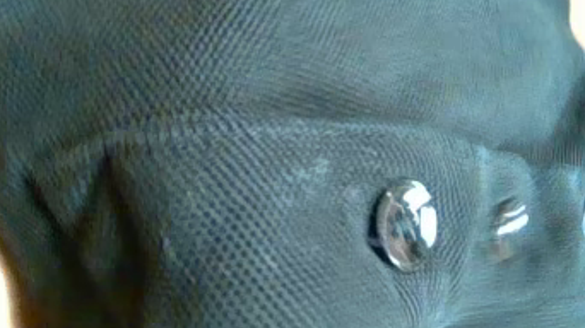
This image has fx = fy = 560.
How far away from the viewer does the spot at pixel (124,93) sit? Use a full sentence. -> As far as I can tell, the spot at pixel (124,93) is 8.3 cm from the camera.
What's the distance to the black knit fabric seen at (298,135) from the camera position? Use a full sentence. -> Relative to the camera, the black knit fabric seen at (298,135) sits at a depth of 8.7 cm.
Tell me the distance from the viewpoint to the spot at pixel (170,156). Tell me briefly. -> The spot at pixel (170,156) sits 8.0 cm from the camera.
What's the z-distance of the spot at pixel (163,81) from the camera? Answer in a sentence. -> The distance from the camera to the spot at pixel (163,81) comes out to 8.3 cm.
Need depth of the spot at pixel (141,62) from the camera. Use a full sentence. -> From the lens, the spot at pixel (141,62) is about 8.4 cm away.
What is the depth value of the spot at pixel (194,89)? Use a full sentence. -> Seen from the camera, the spot at pixel (194,89) lies at a depth of 8.3 cm.
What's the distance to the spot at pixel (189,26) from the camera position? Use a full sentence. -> The range from the camera to the spot at pixel (189,26) is 8.6 cm.
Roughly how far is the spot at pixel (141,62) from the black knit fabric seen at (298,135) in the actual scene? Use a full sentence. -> The segment joining the spot at pixel (141,62) and the black knit fabric seen at (298,135) has a length of 2.6 cm.
